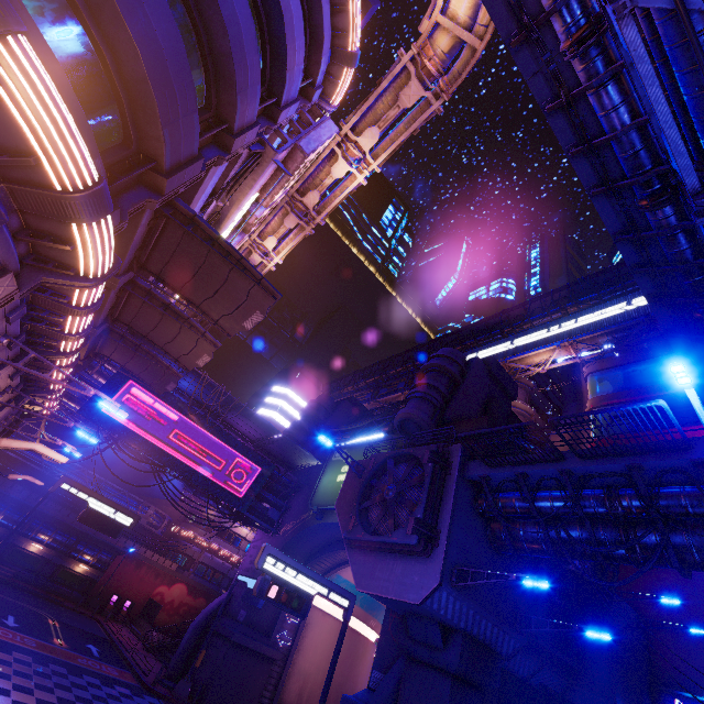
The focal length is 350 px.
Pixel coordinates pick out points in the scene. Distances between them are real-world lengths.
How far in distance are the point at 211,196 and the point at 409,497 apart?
15740 mm

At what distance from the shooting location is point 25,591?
105 feet

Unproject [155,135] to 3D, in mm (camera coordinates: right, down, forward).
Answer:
(-4338, -4776, 7777)

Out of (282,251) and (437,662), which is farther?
(282,251)

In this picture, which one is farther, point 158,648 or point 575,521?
point 158,648

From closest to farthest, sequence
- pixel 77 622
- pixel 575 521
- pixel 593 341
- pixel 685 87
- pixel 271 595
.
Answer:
pixel 685 87 → pixel 575 521 → pixel 271 595 → pixel 77 622 → pixel 593 341

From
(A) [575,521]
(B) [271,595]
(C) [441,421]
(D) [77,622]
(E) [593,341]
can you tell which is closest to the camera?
(A) [575,521]

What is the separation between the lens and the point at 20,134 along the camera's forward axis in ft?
16.5

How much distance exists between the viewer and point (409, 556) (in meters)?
13.4

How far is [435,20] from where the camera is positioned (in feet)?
45.0

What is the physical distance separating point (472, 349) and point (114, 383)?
155 feet

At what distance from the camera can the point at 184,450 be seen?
26.6 metres

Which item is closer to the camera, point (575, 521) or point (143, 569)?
point (575, 521)

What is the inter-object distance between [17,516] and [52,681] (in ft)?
92.4

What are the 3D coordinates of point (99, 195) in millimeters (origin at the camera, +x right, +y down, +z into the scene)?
(-4303, -2672, 6000)

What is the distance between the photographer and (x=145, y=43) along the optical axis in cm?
676

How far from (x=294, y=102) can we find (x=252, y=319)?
26.5 feet

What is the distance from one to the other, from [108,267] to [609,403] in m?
40.4

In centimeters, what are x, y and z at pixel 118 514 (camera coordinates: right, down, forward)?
(-1492, 1036, 2247)

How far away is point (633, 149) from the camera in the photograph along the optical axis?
32.0 ft

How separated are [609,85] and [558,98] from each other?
1.48 metres

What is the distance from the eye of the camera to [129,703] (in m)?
18.1

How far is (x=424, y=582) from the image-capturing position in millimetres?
12297
